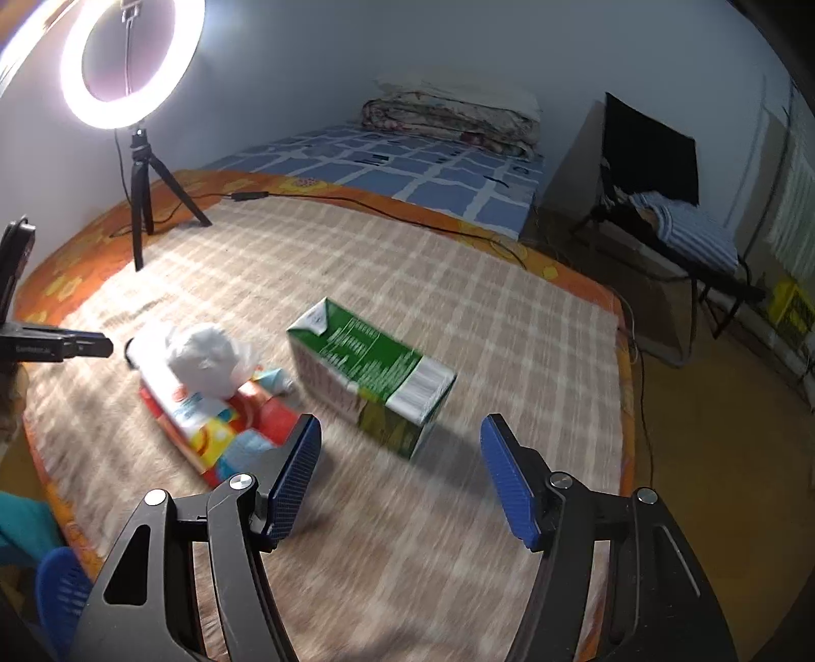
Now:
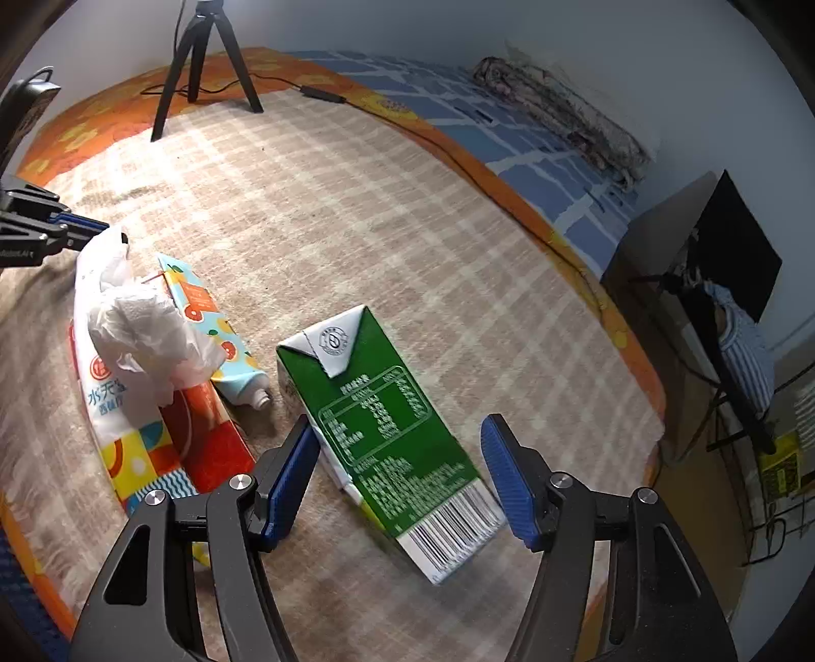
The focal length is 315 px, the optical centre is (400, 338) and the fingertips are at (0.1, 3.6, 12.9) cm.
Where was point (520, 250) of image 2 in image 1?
[433, 244]
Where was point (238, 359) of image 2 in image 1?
[266, 370]
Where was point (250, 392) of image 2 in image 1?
[280, 380]
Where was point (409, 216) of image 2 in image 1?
[345, 255]
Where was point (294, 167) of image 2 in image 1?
[254, 254]
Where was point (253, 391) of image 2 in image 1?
[282, 379]
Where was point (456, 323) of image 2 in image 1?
[400, 306]
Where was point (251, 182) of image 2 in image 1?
[229, 274]
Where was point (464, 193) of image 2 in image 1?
[379, 224]
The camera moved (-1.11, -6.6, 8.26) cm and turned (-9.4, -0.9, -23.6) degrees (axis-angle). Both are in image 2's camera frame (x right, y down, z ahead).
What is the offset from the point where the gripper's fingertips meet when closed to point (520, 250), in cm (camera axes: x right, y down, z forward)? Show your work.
Match in image 1: (433, 244)
Lens distortion: too large to triangulate
Estimated depth: about 28.0 cm
Right of the camera: about 11.6 cm
Down from the camera: about -8.5 cm
Offset = (right, down, depth) - fingertips = (11.6, -8.5, 28.0) - (0.1, 3.6, 12.9) = (11.5, -12.1, 15.1) cm
If I closed now, would that point be between the fingertips? no
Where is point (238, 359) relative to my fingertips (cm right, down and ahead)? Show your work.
Match in image 1: (266, 370)
Lens distortion: noticeable, but triangulation still works here
Without the rotation = (266, 370) rotated by (9.4, 0.9, 23.6) degrees = (279, 264)
Shift in y = 264 - 359 = -95 px
Pixels from centre = 264 - 338 = -74 px
Depth = (focal length * move down - pixels from centre * move ahead) / shift = (315 * (-6.6) - (-74) * 8.26) / (-95) = (-2079 - (-611.24)) / (-95) = -1467.76 / (-95) = 15.5 cm
Right of the camera: about -8.8 cm
Down from the camera: about 1.1 cm
Offset = (right, down, depth) - fingertips = (-8.8, 1.1, 15.5) - (0.1, 3.6, 12.9) = (-8.9, -2.5, 2.6) cm
If I closed now, would that point be between the fingertips? no
